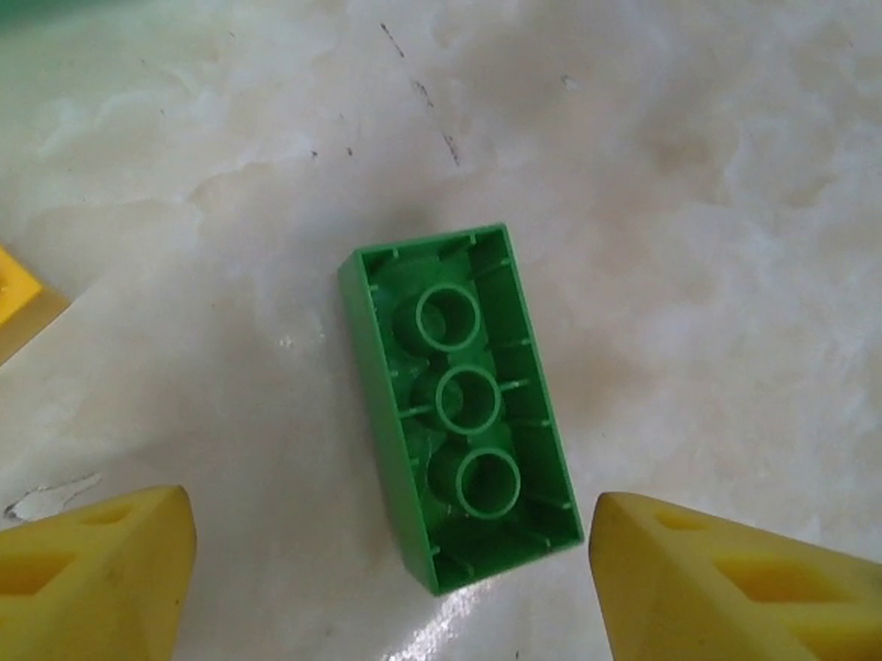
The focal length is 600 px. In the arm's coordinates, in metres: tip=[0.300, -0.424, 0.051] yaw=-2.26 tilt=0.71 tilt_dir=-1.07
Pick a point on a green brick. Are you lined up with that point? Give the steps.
Green brick: at (477, 486)
Where the gripper would land if it went straight down: (345, 495)
Error right in the picture ≈ 0.024 m
Error up in the picture ≈ 0.002 m
Picture right, in the arm's axes = (cos(yaw), sin(yaw)) = (cos(-2.26), sin(-2.26)) = (-0.636, -0.772)
Picture up, in the arm's axes = (-sin(yaw), cos(yaw)) = (0.772, -0.636)
Move = error right × picture right + error up × picture up = 0.024 × (-0.636, -0.772) + 0.002 × (0.772, -0.636) = (-0.014, -0.020) m
Goal = tip + move = (0.300, -0.424) + (-0.014, -0.020) = (0.286, -0.444) m
Length of the move = √((-0.014)² + (-0.020)²) = 0.024 m
Lined up (within 0.02 m)? 0.024 ≥ 0.02, so no
